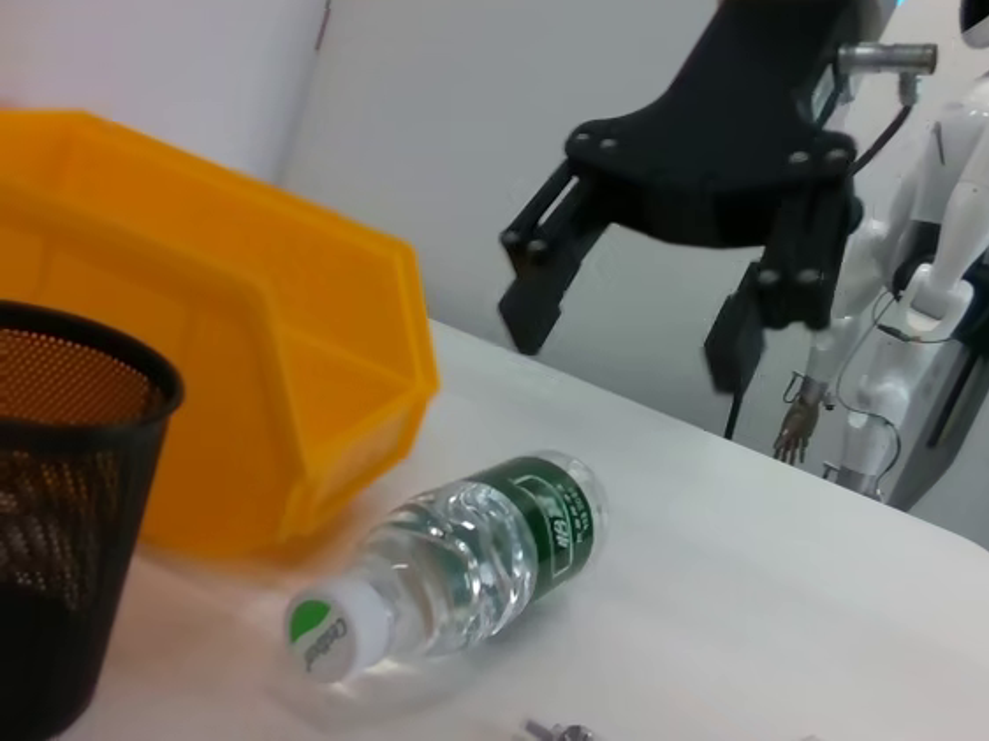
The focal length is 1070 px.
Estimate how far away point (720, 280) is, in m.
0.82
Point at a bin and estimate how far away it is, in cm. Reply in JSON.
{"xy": [210, 372], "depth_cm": 38.5}
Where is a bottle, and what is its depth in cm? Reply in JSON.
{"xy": [447, 574], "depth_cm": 37.8}
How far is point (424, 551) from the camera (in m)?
0.38
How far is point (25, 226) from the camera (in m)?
0.39
